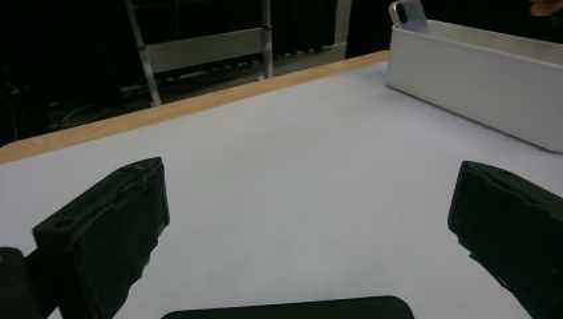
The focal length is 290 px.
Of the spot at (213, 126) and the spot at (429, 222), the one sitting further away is the spot at (213, 126).
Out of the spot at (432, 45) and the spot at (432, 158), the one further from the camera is the spot at (432, 45).
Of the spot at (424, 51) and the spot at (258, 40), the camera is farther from the spot at (258, 40).
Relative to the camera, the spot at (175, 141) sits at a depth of 0.362 m.
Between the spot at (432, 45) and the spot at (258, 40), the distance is 1.609 m.
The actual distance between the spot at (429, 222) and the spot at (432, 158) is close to 0.104 m.
